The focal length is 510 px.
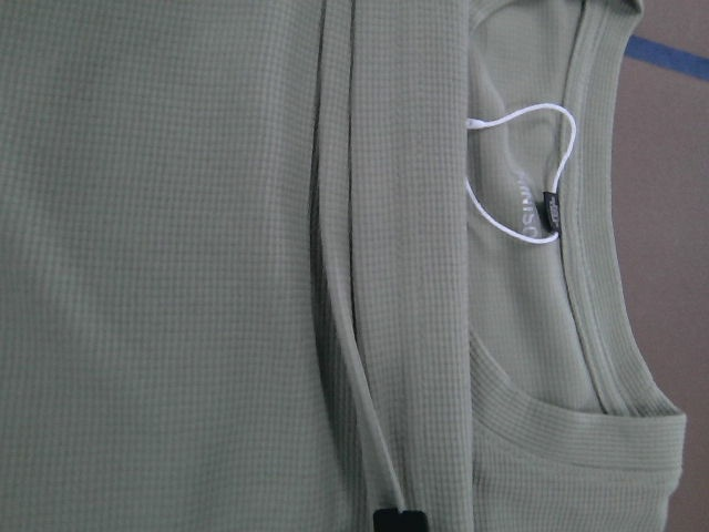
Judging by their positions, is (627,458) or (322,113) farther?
(627,458)

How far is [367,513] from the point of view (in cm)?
15.7

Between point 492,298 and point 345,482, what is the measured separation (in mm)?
78

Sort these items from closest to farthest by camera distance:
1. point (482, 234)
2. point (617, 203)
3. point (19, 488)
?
point (19, 488) < point (482, 234) < point (617, 203)

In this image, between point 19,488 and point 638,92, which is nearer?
point 19,488

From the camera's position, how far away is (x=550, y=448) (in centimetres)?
17.7

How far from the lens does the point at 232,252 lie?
0.498 ft

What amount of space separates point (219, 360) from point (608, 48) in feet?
0.62

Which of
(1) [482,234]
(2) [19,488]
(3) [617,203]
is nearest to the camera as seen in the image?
(2) [19,488]

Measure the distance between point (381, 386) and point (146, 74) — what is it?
11.6 cm

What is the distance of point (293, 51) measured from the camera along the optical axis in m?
0.16

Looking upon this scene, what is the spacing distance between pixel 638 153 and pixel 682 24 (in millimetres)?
65

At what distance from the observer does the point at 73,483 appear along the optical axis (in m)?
0.14

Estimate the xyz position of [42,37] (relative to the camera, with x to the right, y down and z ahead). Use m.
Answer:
(-0.089, -0.065, 0.145)

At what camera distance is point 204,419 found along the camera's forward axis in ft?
0.48

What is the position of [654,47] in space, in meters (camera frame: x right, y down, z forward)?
(0.125, -0.091, 0.213)

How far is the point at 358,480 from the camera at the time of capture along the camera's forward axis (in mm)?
157

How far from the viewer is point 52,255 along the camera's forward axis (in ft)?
0.46

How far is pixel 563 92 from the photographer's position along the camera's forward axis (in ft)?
0.64

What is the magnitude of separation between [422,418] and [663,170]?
0.485ft

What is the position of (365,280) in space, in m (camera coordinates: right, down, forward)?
(0.003, 0.005, 0.156)

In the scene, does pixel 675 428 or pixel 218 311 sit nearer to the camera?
pixel 218 311

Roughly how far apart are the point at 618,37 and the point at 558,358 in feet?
0.43
